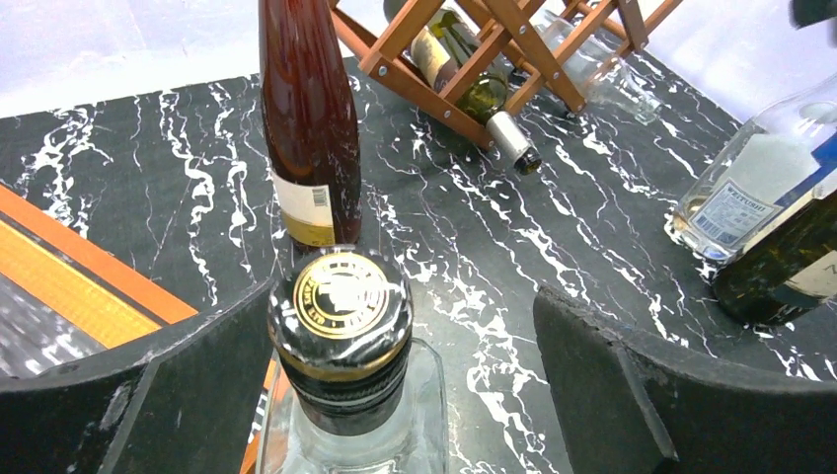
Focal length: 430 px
[request] Project the centers of the dark green wine bottle at (777, 281) and the black cap at (341, 303) onto the image's horizontal axis. Which end of the resulting interval, right or left, comes from the black cap at (341, 303)?
[reply] Left.
[request] Turned upside down, would this picture show the dark green wine bottle at (777, 281) on the gripper's right?
[reply] No.
[request] Suppose a depth sensor's output is colored so far things are bright and near things are dark. Which of the dark green wine bottle at (777, 281) or the black cap at (341, 303) shows up darker?
[reply] The black cap.
